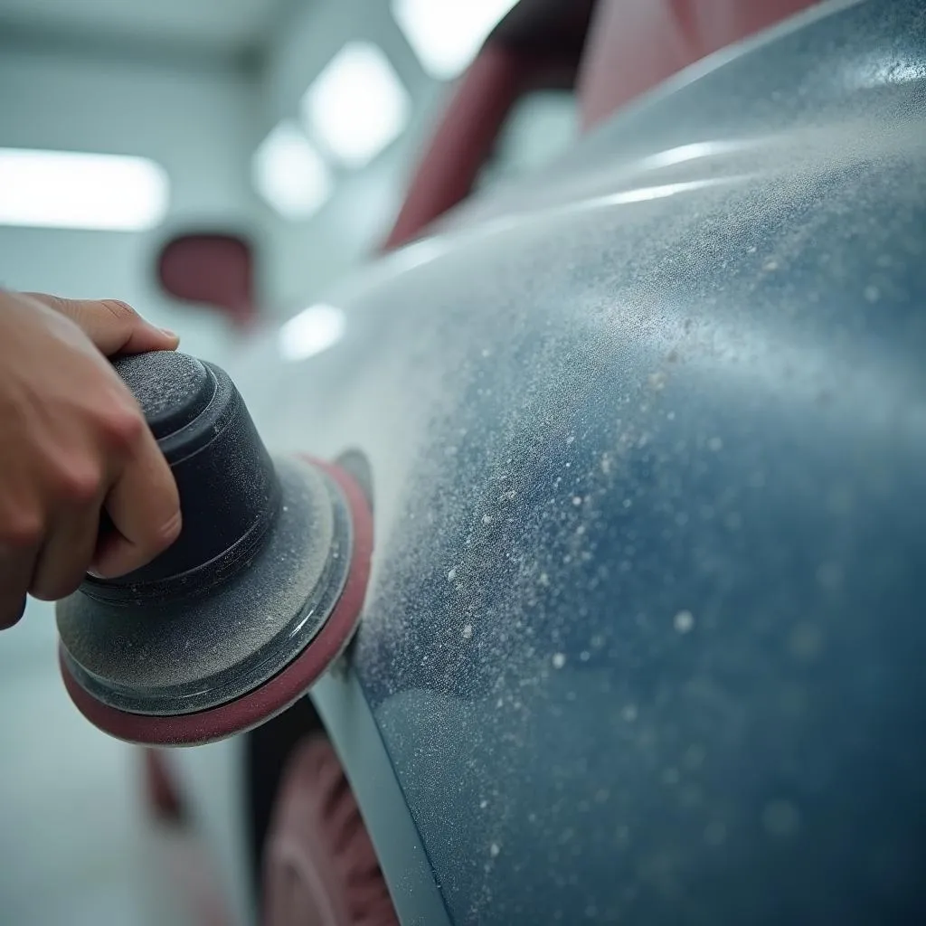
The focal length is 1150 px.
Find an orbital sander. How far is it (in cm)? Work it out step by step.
Pixel: (219, 576)
Endpoints: (171, 742), (238, 392)
Apparent size = √((238 - 171)² + (742 - 392)²) = 356 px
Real size ≈ 14.7 cm
Depth = focal length · real size / apparent size = 1150 · 14.7 / 356 = 47.5 cm
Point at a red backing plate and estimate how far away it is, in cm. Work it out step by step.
Pixel: (269, 690)
Endpoints: (139, 742), (373, 548)
Apparent size = √((373 - 139)² + (742 - 548)²) = 304 px
Real size ≈ 12.7 cm
Depth = focal length · real size / apparent size = 1150 · 12.7 / 304 = 48.0 cm
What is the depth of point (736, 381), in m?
0.392
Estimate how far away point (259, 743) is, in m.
0.666
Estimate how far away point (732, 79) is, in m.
0.562
